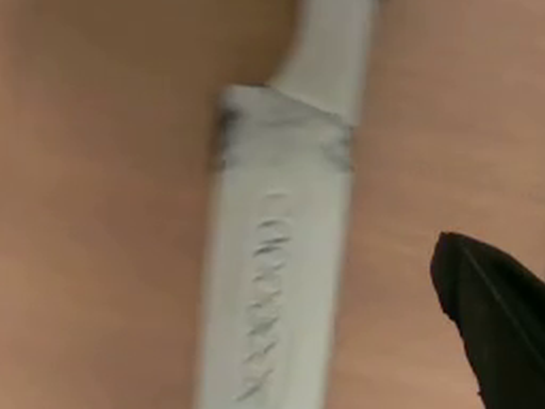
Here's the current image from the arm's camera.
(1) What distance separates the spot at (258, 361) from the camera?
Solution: Around 24.2 cm.
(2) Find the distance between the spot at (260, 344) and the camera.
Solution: Around 24.3 cm.
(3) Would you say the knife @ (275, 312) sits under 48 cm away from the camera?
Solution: Yes.
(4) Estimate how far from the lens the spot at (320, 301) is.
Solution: Around 24.8 cm.
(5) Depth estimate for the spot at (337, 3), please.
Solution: Around 25.8 cm.
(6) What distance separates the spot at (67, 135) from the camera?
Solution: Around 24.9 cm.
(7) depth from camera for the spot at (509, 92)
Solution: Around 28.3 cm.
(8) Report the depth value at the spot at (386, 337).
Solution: Around 26.4 cm.
